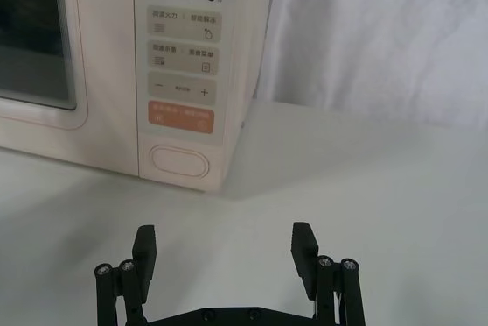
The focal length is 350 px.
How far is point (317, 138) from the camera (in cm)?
46.0
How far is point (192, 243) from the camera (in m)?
0.289
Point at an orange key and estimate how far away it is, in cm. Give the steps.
Pixel: (181, 118)
Opposite edges: (147, 111), (213, 122)
Size in pixels = √((213 - 147)² + (122 - 111)²) = 67 px
Real size ≈ 5.9 cm
Distance from the camera = focal length · real size / size in pixels = 350 · 5.9 / 67 = 30.8 cm
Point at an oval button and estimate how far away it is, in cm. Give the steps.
Pixel: (181, 162)
Opposite edges: (151, 157), (208, 166)
Size in pixels = √((208 - 151)² + (166 - 157)²) = 58 px
Real size ≈ 5.5 cm
Distance from the camera = focal length · real size / size in pixels = 350 · 5.5 / 58 = 33.2 cm
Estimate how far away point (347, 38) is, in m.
0.568
